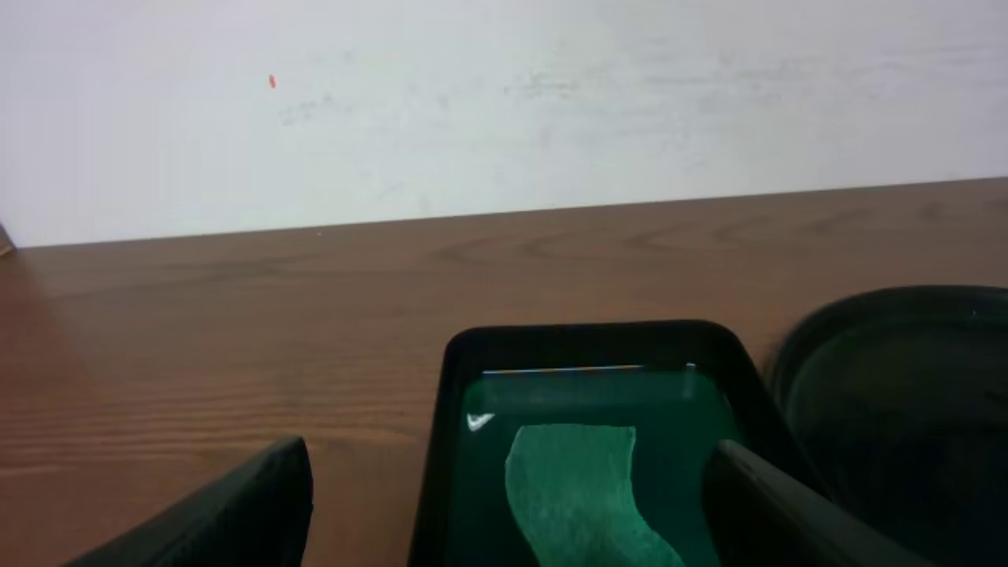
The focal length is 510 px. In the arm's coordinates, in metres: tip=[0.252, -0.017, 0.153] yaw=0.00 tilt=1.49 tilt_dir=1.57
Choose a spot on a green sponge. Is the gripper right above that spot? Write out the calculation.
Green sponge: at (575, 489)
Where the gripper would land: below the picture
Offset right in the picture: about 0.028 m
Offset up in the picture: about 0.098 m
Picture right, in the arm's axes = (cos(yaw), sin(yaw)) = (cos(0.00), sin(0.00)) = (1.000, 0.000)
Picture up, in the arm's axes = (-sin(yaw), cos(yaw)) = (0.000, 1.000)
Move = offset right * picture right + offset up * picture up = 0.028 * (1.000, 0.000) + 0.098 * (0.000, 1.000) = (0.028, 0.098) m
Target = tip + move = (0.252, -0.017) + (0.028, 0.098) = (0.280, 0.081) m
Distance to move = sqrt(0.028^2 + 0.098^2) = 0.102 m
Lined up (within 0.02 m)? 0.102 >= 0.02, so no
